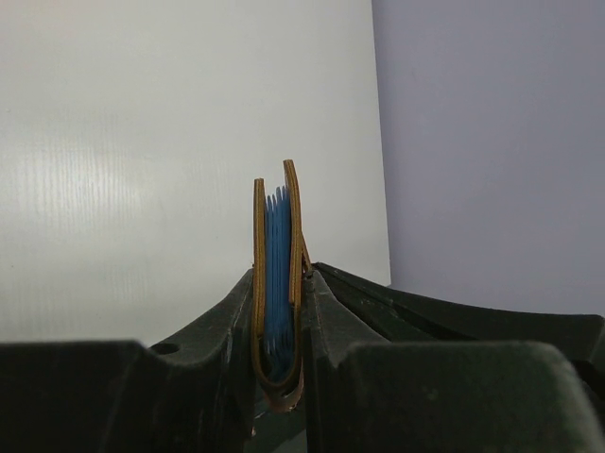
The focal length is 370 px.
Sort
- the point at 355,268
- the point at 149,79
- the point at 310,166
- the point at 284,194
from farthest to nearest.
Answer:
the point at 355,268 > the point at 310,166 > the point at 149,79 > the point at 284,194

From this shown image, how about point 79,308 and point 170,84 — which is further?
point 170,84

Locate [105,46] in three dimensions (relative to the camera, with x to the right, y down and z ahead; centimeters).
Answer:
(-19.0, -17.6, 34.9)

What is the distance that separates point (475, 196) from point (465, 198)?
2.0cm

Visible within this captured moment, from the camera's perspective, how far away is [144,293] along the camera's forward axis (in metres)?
0.371

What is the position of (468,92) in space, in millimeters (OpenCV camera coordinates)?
(326, -278, 733)

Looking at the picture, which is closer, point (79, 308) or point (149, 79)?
point (79, 308)

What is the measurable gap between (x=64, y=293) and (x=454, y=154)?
0.708m

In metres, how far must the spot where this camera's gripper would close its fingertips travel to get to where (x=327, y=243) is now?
0.489

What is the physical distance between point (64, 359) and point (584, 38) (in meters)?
0.837

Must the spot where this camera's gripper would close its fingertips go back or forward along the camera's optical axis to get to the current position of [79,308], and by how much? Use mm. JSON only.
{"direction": "forward", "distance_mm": 174}

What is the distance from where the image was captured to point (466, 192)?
0.746 meters

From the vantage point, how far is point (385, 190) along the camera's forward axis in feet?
2.791

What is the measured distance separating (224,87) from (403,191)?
491mm

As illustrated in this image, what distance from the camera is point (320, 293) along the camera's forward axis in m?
0.112

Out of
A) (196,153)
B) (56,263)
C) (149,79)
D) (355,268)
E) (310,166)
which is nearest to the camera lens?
(56,263)

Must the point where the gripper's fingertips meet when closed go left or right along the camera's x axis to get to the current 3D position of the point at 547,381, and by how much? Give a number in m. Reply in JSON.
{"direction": "right", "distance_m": 0.027}

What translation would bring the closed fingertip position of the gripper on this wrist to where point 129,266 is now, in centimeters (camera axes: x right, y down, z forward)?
(-16.5, 1.6, 21.2)

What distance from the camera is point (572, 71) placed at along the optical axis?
630mm

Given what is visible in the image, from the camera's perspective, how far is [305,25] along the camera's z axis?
0.609m

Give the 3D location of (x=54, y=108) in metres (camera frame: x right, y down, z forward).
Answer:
(-0.214, -0.105, 0.313)

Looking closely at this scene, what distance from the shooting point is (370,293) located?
163 mm

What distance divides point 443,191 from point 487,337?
0.689m

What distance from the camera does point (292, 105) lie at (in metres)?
0.573

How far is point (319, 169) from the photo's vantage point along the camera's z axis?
0.626 metres

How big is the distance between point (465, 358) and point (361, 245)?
2.312 ft

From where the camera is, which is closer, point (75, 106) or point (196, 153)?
point (75, 106)
